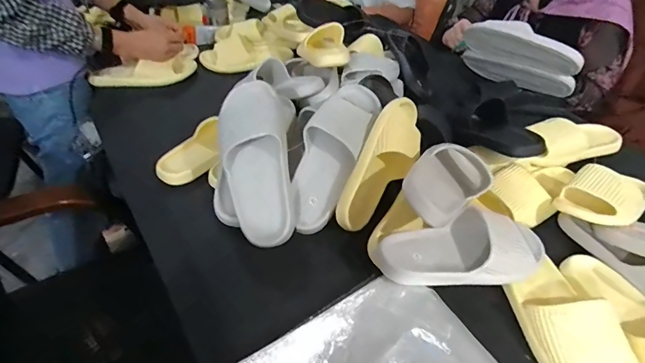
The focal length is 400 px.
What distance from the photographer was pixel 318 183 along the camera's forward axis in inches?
25.96

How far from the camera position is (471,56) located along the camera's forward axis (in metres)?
1.06

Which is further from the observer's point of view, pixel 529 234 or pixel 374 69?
pixel 374 69

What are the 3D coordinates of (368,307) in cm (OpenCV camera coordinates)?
(6.1, 16.4, 51.8)

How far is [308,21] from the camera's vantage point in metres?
1.04

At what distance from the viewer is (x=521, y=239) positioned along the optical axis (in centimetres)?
59.5

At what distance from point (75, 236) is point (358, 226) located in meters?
1.58

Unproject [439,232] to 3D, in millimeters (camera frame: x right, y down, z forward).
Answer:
(174, 76, 588)

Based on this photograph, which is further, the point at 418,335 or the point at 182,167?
the point at 182,167

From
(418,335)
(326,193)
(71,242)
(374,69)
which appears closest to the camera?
(418,335)

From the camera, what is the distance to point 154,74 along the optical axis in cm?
96.2

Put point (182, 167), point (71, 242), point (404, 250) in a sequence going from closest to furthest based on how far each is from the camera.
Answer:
point (404, 250), point (182, 167), point (71, 242)

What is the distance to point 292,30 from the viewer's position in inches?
43.35

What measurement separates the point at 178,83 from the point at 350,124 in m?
0.56

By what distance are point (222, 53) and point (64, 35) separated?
1.185 ft

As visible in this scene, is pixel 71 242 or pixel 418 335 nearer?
pixel 418 335

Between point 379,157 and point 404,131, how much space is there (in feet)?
0.20

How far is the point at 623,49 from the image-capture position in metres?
1.00

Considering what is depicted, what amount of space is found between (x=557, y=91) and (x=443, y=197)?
2.072 ft

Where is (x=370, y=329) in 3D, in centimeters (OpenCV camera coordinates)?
(6.1, 18.6, 49.7)

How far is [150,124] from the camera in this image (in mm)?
1022

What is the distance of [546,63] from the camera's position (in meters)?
0.92

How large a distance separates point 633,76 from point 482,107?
76.2 centimetres
